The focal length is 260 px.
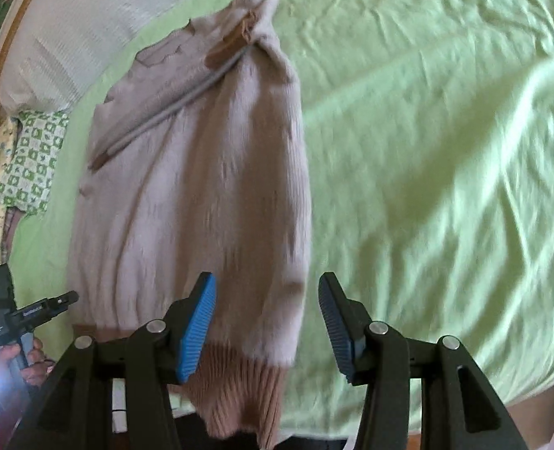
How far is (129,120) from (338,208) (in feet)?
1.092

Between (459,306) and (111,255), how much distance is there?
1.157 feet

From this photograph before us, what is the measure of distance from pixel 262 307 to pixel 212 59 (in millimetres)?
267

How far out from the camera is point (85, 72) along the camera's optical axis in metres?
0.441

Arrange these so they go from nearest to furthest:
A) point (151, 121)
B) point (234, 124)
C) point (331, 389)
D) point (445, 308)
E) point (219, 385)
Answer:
point (445, 308) → point (331, 389) → point (219, 385) → point (234, 124) → point (151, 121)

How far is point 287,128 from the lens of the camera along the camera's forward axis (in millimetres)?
172

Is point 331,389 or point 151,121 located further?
point 151,121

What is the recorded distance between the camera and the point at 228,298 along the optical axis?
6.87 inches

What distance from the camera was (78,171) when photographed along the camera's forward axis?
1.385 ft

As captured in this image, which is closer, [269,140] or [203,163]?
[269,140]

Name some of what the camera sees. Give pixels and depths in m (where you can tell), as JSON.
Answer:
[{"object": "white padded headboard", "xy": [102, 12]}, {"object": "sweater", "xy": [251, 180], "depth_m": 0.186}, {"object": "hem", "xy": [236, 392], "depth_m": 0.144}]

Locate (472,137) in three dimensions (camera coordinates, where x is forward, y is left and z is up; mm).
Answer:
(113, -118, 51)

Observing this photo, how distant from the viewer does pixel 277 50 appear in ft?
0.699

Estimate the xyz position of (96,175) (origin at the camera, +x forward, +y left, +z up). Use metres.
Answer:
(0.356, 0.313, 0.083)

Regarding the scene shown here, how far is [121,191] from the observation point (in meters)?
0.309

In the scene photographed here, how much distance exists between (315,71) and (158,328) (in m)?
0.222

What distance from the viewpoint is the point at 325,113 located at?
6.89 inches

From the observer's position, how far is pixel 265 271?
15.8cm
